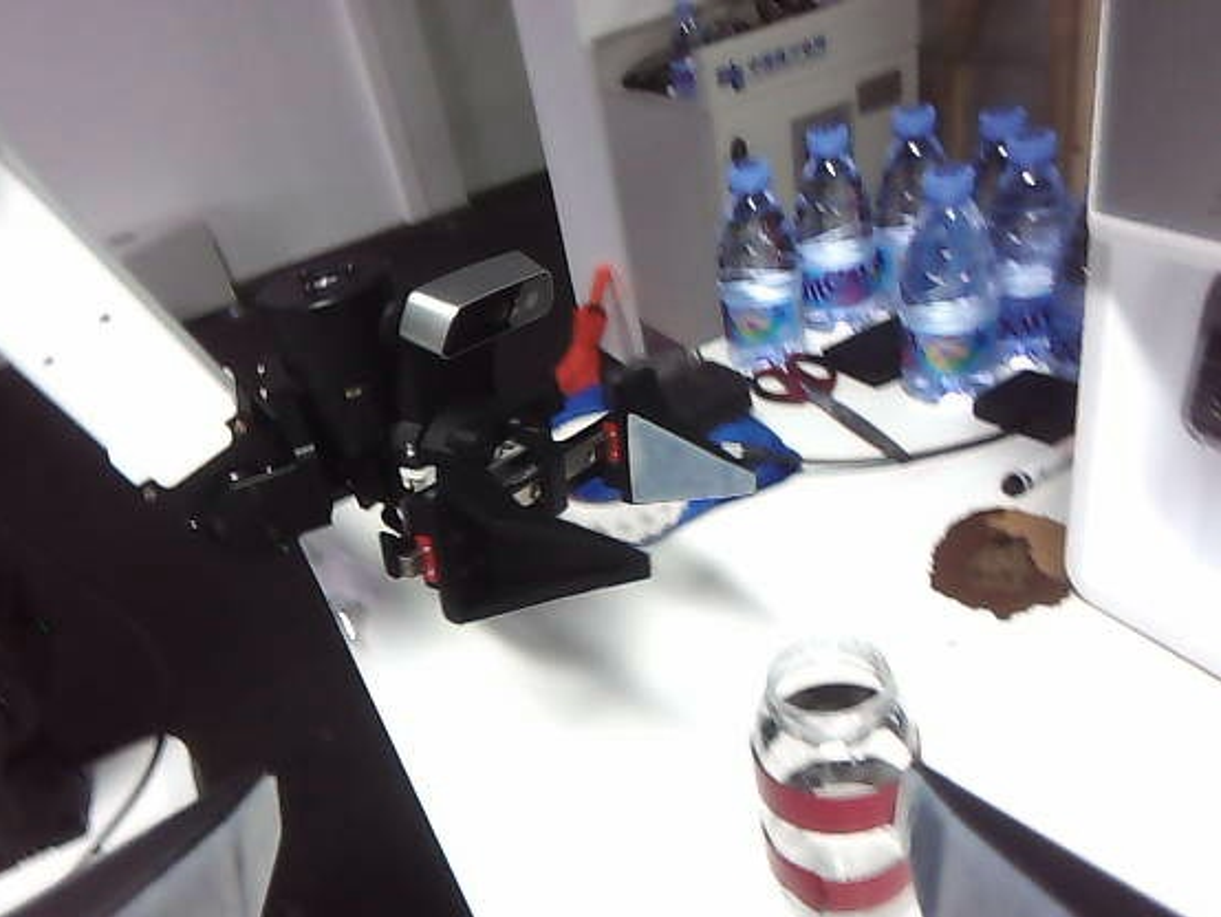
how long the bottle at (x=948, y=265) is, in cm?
About 15.9cm, I think.
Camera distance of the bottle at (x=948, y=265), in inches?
The bottle at (x=948, y=265) sits about 27.5in away.
